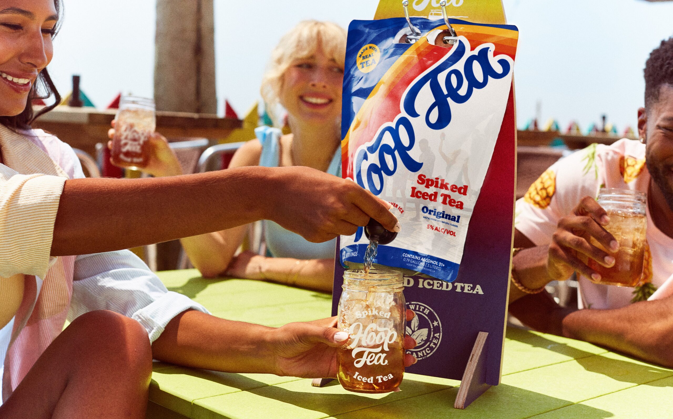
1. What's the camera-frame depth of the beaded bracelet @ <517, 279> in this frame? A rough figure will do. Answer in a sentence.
The distance between the lens and the beaded bracelet @ <517, 279> is 48 in.
